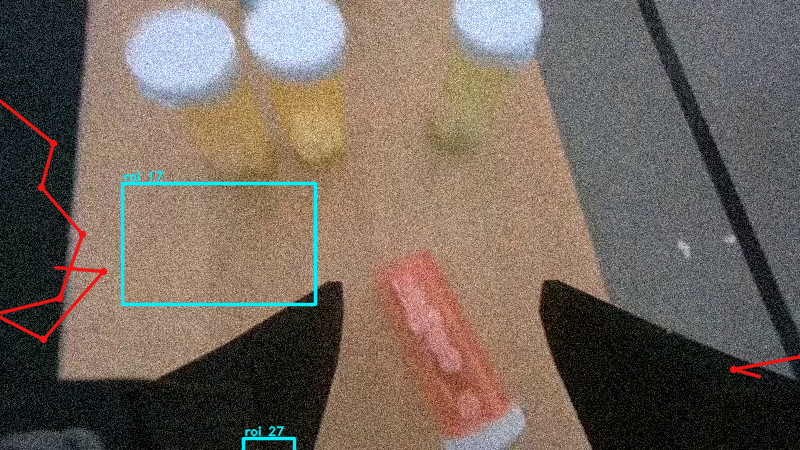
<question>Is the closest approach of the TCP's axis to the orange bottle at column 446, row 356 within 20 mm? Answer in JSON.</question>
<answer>{"value": false}</answer>
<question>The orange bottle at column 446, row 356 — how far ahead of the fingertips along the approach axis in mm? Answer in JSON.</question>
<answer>{"value_mm": 26}</answer>
